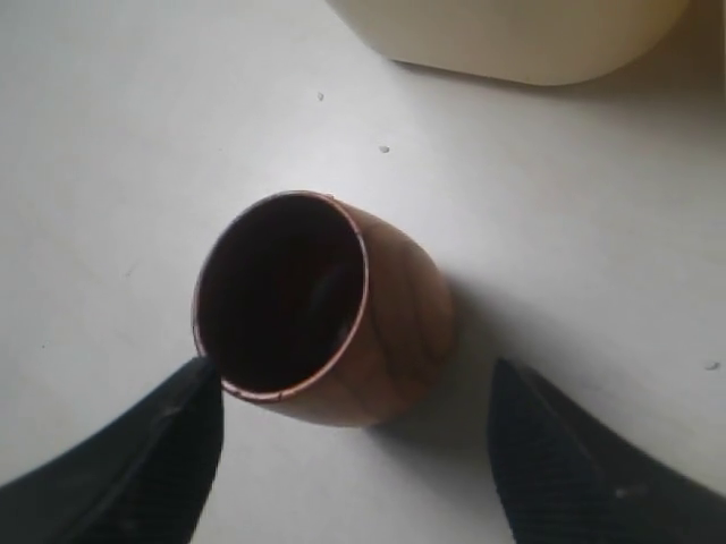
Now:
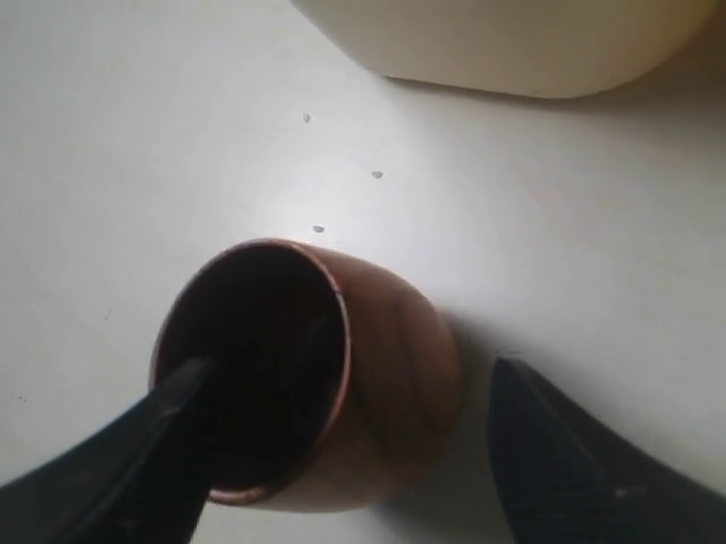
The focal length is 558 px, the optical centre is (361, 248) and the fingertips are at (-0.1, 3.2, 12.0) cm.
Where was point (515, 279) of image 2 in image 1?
[507, 244]
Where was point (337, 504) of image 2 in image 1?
[348, 413]
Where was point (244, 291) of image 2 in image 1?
[273, 239]
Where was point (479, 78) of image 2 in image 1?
[479, 64]
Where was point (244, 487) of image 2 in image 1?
[266, 391]
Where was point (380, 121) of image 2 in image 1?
[388, 102]
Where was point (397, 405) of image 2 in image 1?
[403, 331]
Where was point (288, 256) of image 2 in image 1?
[315, 205]
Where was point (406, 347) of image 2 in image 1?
[412, 285]
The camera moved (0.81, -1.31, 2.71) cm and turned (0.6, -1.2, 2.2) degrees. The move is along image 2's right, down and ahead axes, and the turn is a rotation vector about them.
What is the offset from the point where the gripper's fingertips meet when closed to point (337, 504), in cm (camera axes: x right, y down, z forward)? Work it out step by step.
Match in image 1: (348, 413)
Lens distortion: small
Without the rotation = (348, 413) rotated by (-0.6, 1.2, -2.2) degrees = (366, 420)
Disparity in y = 420 - 504 = -84 px
Pixels from centre = 420 - 248 = 172 px
Depth = (focal length * move down - pixels from centre * move ahead) / disparity = (558 * (-1.31) - 172 * 2.71) / (-84) = (-730.98 - 466.12) / (-84) = -1197.1 / (-84) = 14.3 cm
Right of the camera = (x - centre x) * depth / focal length = (337 - 361) * 14.3 / 558 = -0.6 cm
Down from the camera = (y - centre y) * depth / focal length = (504 - 248) * 14.3 / 558 = 6.6 cm
From the fingertips = (right, down, depth) - fingertips = (-0.6, 6.6, 14.3) - (-0.1, 3.2, 12.0) = (-0.5, 3.4, 2.3) cm
Would the fingertips close on that exact spot? no
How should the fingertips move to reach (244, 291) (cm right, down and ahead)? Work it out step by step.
Match in image 1: (273, 239)
Lens distortion: small
Without the rotation = (273, 239) rotated by (-0.6, 1.2, -2.2) degrees = (285, 248)
Disparity in y = 248 - 291 = -43 px
Pixels from centre = 248 - 248 = 0 px
Depth = (focal length * move down - pixels from centre * move ahead) / disparity = (558 * (-1.31) - 0 * 2.71) / (-43) = (-730.98 - 0) / (-43) = -730.98 / (-43) = 17.0 cm
Right of the camera = (x - centre x) * depth / focal length = (244 - 361) * 17.0 / 558 = -3.6 cm
Down from the camera = (y - centre y) * depth / focal length = (291 - 248) * 17.0 / 558 = 1.3 cm
From the fingertips = (right, down, depth) - fingertips = (-3.6, 1.3, 17.0) - (-0.1, 3.2, 12.0) = (-3.5, -1.9, 5.0) cm
Would the fingertips close on that exact spot? no
